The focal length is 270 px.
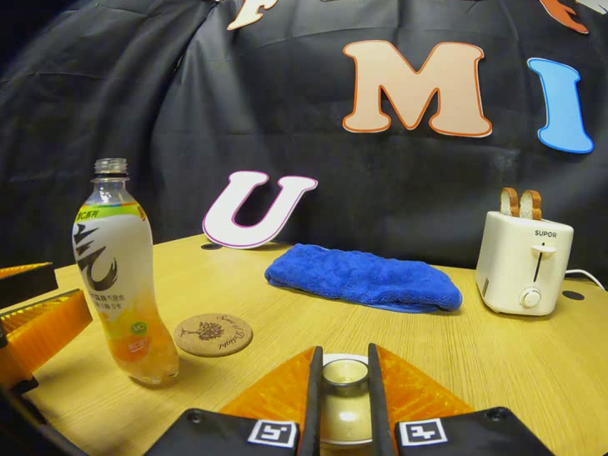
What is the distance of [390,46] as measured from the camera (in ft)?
1.814

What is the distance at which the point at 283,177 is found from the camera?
0.785m

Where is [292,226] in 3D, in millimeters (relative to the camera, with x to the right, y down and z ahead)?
(-36, -6, 803)

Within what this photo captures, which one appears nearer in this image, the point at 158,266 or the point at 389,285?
the point at 389,285

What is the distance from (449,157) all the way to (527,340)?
1.647ft

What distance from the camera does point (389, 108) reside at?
1.973 feet

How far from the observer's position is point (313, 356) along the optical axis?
132 millimetres

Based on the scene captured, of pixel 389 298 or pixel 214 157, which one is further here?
pixel 214 157

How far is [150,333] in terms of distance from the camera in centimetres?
17.5

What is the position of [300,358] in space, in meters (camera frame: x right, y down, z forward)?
(-0.004, 0.081, 0.131)

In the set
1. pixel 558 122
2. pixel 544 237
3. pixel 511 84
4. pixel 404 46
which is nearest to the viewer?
pixel 544 237

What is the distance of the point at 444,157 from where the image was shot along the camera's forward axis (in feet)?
1.846

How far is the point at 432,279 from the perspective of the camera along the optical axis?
1.262 ft

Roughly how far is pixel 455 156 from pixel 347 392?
2.077 feet

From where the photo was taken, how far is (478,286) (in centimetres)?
41.8

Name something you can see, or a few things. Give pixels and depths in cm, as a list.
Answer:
- cream ceramic teacup lid (345,373): 11.8 cm
- round cork coaster (213,334): 27.6 cm
- folded blue towel (364,278): 43.1 cm

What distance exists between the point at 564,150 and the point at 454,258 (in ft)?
1.474

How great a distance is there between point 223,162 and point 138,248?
787 mm
